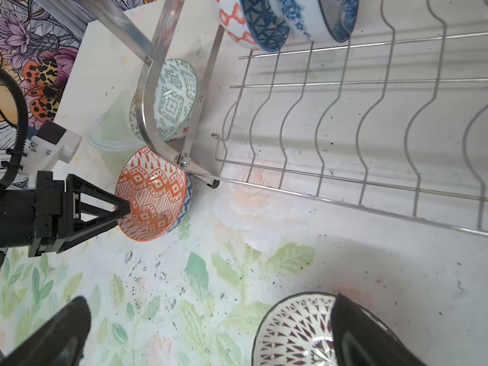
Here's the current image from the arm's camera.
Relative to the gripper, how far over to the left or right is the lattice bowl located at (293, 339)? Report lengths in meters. From here, 0.079 m right.
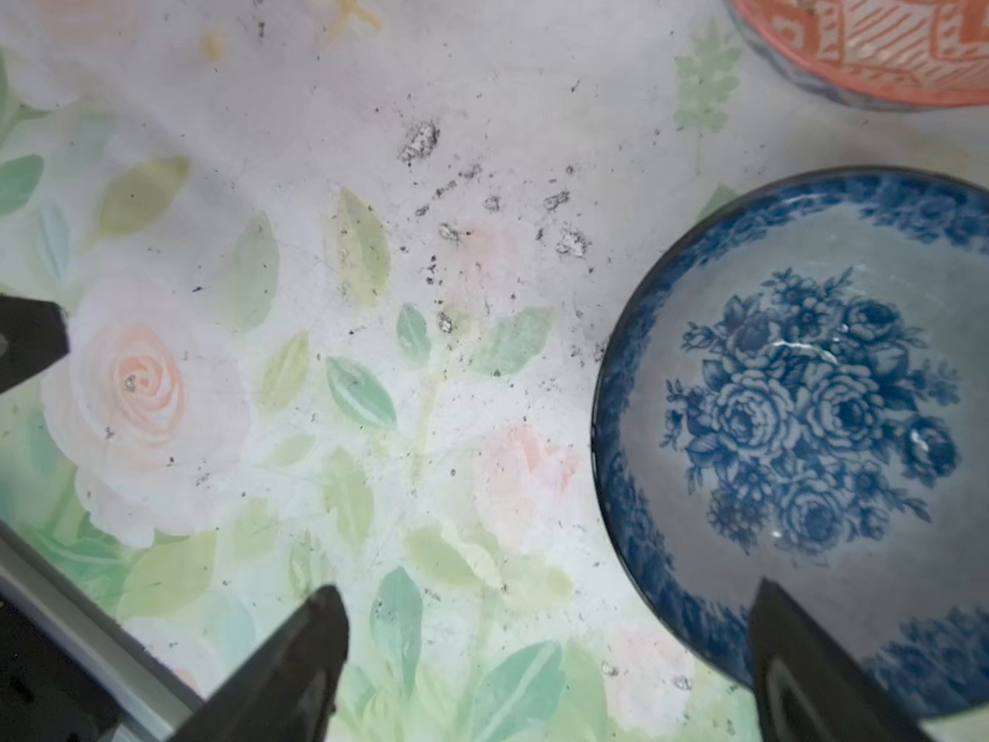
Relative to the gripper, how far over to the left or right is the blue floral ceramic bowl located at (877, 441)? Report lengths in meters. From here, 0.102 m right.
